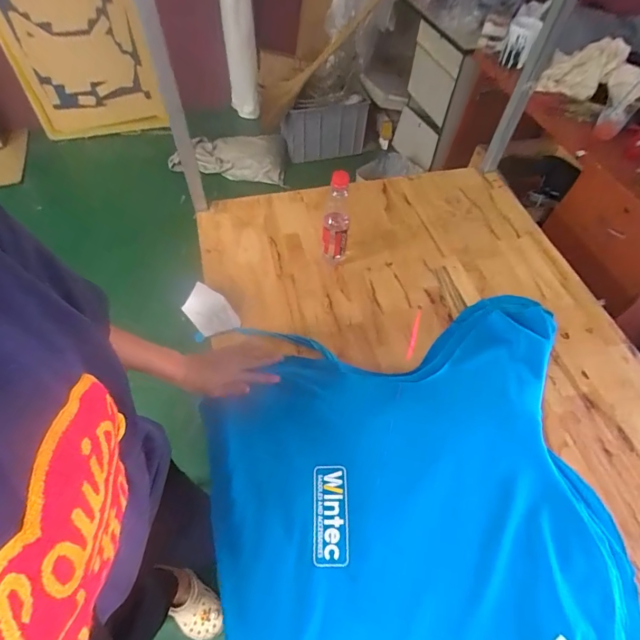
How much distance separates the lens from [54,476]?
0.255m

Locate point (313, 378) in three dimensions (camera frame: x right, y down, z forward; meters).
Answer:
(-0.012, 0.103, 0.683)

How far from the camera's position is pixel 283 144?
7.742ft

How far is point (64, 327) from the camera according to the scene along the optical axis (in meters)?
0.294

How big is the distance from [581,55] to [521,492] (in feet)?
5.671

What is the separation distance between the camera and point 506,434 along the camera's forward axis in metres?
0.645

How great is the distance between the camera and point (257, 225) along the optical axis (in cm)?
91.6

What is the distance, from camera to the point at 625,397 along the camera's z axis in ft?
2.317

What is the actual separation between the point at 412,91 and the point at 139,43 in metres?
1.556

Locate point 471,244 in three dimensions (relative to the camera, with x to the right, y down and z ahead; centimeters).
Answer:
(39.2, -19.5, 100.3)

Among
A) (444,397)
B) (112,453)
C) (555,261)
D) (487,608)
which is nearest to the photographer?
(112,453)

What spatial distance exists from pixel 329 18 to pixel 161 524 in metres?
2.670

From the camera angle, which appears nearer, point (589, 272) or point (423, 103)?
point (589, 272)

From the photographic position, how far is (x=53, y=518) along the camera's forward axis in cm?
25.4

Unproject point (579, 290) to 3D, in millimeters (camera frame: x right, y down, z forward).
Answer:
(567, -65, 846)

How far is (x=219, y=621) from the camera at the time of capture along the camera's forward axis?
43.04 inches

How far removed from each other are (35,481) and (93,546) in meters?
0.079

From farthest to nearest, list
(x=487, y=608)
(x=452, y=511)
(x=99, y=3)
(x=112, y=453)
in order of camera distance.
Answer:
(x=99, y=3)
(x=452, y=511)
(x=487, y=608)
(x=112, y=453)

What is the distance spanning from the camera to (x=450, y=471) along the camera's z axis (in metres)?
0.609

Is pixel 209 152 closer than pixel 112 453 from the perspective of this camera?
No

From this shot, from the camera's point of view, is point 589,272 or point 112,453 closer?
point 112,453

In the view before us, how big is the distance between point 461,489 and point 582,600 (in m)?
0.194

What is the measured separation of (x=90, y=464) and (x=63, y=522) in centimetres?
3.9
